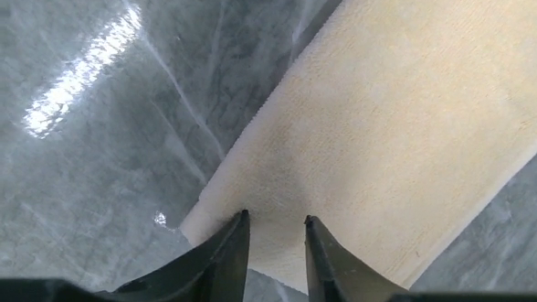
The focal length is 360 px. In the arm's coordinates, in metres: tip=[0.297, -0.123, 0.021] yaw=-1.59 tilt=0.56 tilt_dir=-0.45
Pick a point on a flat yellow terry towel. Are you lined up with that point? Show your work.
Flat yellow terry towel: at (411, 123)
Where the gripper would land: (274, 216)
Error right in the picture ≈ 0.060 m
Error up in the picture ≈ 0.038 m
Picture right, in the arm's axes = (cos(yaw), sin(yaw)) = (cos(-1.59), sin(-1.59)) = (-0.019, -1.000)
Picture up, in the arm's axes = (-sin(yaw), cos(yaw)) = (1.000, -0.019)
Move = error right * picture right + error up * picture up = 0.060 * (-0.019, -1.000) + 0.038 * (1.000, -0.019) = (0.037, -0.061) m
Target = tip + move = (0.297, -0.123) + (0.037, -0.061) = (0.334, -0.184) m
Length of the move = sqrt(0.037^2 + (-0.061)^2) = 0.071 m
Lined up (within 0.02 m)? 0.071 >= 0.02, so no
